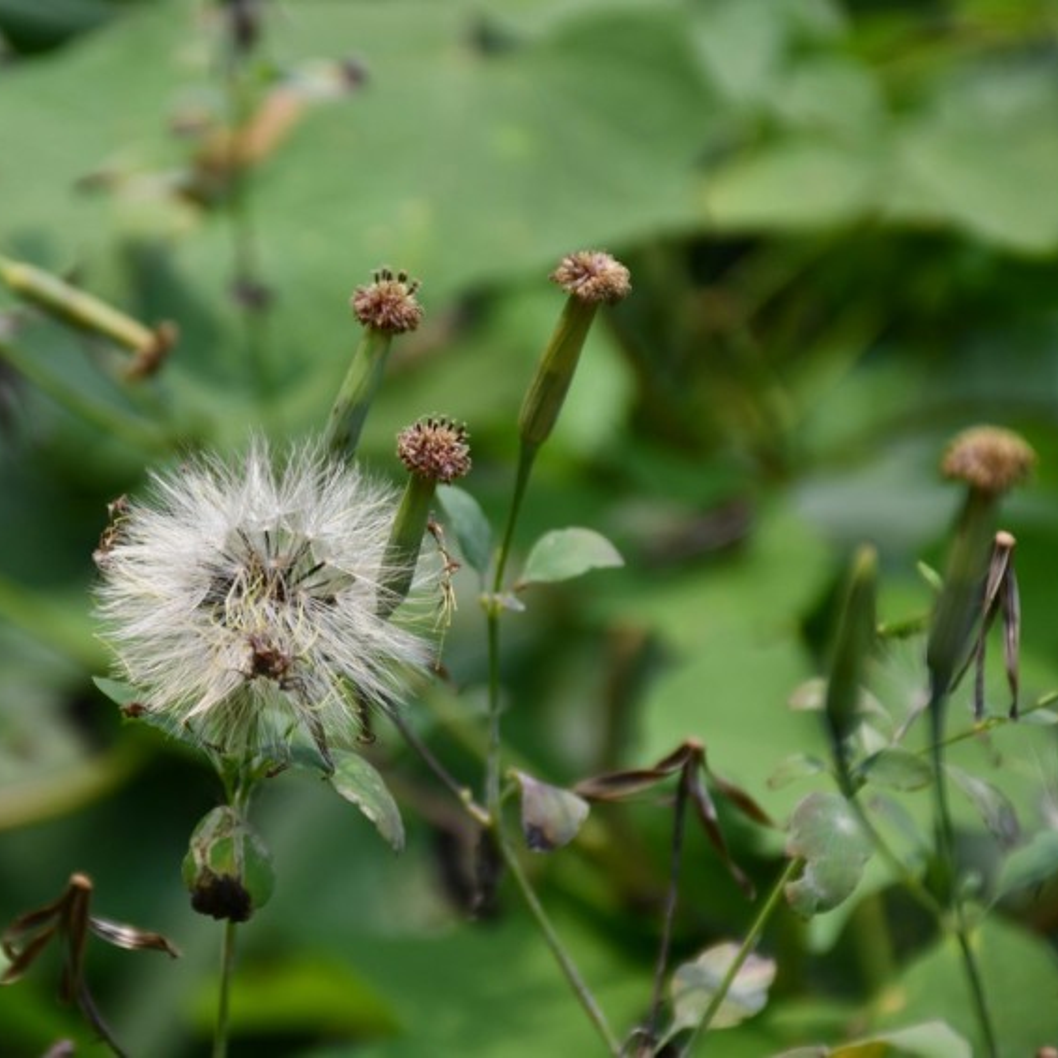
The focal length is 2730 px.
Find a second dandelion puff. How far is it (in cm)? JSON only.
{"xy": [258, 602], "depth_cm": 31.1}
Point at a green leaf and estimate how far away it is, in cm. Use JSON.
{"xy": [825, 853], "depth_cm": 30.9}
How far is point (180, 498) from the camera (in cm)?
32.3
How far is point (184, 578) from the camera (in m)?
0.32
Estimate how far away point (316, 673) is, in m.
0.31
